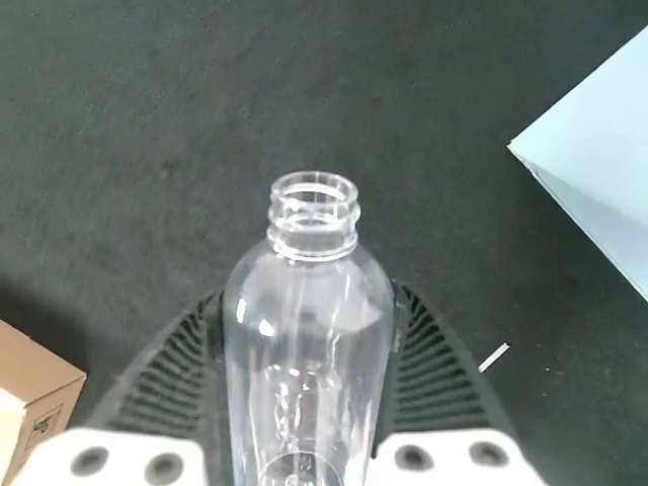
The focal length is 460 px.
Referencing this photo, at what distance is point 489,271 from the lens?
24.9 cm

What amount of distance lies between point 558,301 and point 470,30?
149mm

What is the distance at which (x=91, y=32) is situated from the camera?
0.290m

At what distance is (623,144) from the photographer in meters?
0.223

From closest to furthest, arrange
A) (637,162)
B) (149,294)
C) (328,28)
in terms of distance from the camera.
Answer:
1. (637,162)
2. (328,28)
3. (149,294)

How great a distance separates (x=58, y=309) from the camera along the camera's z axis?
31.4cm

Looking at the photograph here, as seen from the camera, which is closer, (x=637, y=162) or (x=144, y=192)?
(x=637, y=162)

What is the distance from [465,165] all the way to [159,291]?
0.200 meters

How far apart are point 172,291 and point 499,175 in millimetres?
205

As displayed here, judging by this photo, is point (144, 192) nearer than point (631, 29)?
No

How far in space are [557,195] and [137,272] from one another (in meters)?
0.250

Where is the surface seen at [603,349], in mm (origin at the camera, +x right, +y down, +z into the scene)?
(148, 58, 239)

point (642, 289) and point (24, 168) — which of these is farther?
point (24, 168)

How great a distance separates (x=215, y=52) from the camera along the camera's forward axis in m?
0.273

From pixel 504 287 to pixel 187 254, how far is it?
18.7cm

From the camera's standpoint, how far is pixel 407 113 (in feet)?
0.824

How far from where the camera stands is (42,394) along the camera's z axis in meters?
0.274

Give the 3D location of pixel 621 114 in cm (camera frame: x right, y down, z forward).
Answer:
(14.6, -5.9, 22.2)

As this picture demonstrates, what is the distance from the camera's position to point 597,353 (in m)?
0.240

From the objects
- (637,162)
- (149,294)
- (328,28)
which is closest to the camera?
(637,162)

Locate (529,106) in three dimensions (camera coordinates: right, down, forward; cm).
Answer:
(10.8, -6.7, 23.7)

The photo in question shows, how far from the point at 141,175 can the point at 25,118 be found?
0.094 m

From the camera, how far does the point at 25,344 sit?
31.0cm
